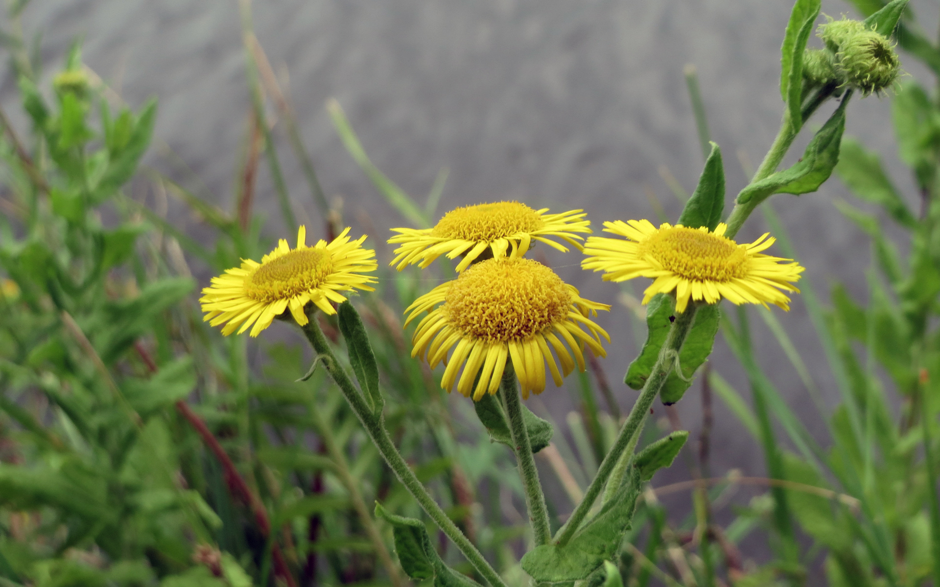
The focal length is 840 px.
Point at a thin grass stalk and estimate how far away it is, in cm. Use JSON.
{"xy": [770, 449], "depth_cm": 15.8}
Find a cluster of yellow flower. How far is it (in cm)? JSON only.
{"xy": [501, 286], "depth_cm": 8.6}
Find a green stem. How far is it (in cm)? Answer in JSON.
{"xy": [632, 419], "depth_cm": 8.4}
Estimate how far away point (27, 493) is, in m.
0.15
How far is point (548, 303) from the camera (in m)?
0.09
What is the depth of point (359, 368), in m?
0.09
